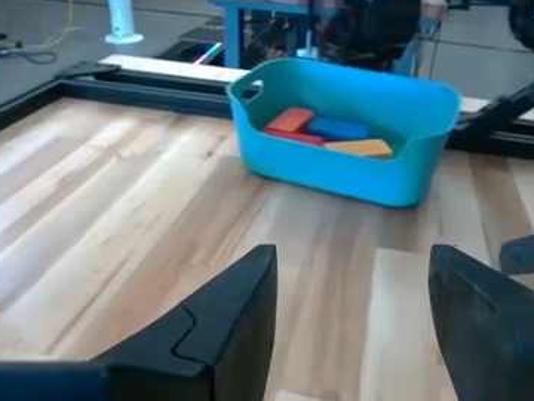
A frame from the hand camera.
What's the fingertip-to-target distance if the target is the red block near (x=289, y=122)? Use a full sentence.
The gap between the jaw tips and the red block near (x=289, y=122) is about 398 mm.
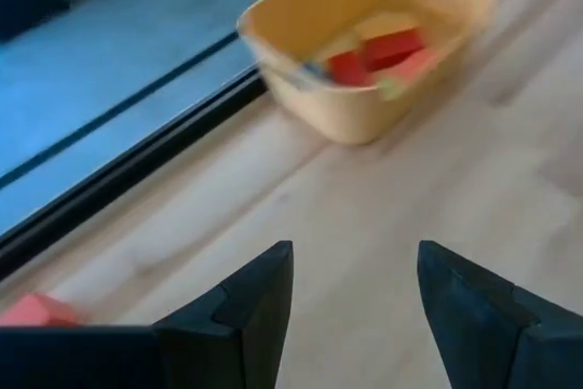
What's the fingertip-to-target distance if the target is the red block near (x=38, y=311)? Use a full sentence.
The gap between the jaw tips and the red block near (x=38, y=311) is about 237 mm.
